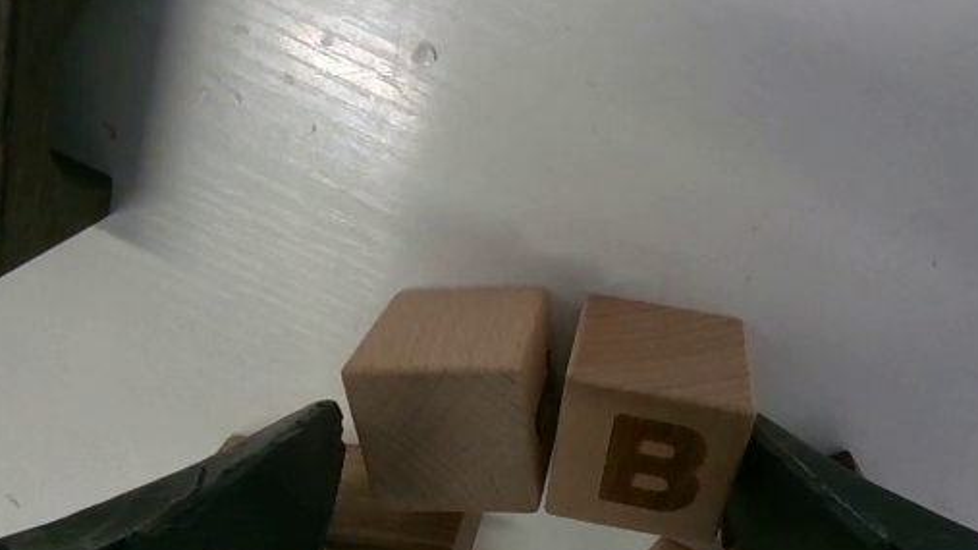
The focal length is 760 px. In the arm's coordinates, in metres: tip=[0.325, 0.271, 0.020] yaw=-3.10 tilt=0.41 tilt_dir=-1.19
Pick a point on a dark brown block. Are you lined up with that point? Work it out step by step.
Dark brown block: at (12, 62)
Going straight down, the gripper lands at: (530, 422)
Offset right in the image: about -0.067 m
Offset up in the image: about 0.071 m
Image right, in the arm's axes = (cos(yaw), sin(yaw)) = (cos(-3.10), sin(-3.10)) = (-0.999, -0.042)
Image up, in the arm's axes = (-sin(yaw), cos(yaw)) = (0.042, -0.999)
Move = offset right * image right + offset up * image up = -0.067 * (-0.999, -0.042) + 0.071 * (0.042, -0.999) = (0.070, -0.068) m
Goal = tip + move = (0.325, 0.271) + (0.070, -0.068) = (0.395, 0.203) m
Distance to move = sqrt(0.070^2 + (-0.068)^2) = 0.098 m
Lined up (within 0.02 m)? 0.098 >= 0.02, so no
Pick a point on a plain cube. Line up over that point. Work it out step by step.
Plain cube: at (448, 396)
Going straight down, the gripper lands at: (530, 422)
Offset right in the image: about -0.008 m
Offset up in the image: about 0.019 m
Image right, in the arm's axes = (cos(yaw), sin(yaw)) = (cos(-3.10), sin(-3.10)) = (-0.999, -0.042)
Image up, in the arm's axes = (-sin(yaw), cos(yaw)) = (0.042, -0.999)
Move = offset right * image right + offset up * image up = -0.008 * (-0.999, -0.042) + 0.019 * (0.042, -0.999) = (0.009, -0.019) m
Goal = tip + move = (0.325, 0.271) + (0.009, -0.019) = (0.334, 0.252) m
Distance to move = sqrt(0.009^2 + (-0.019)^2) = 0.021 m
Lined up before the move (within 0.02 m)? 0.021 >= 0.02, so no
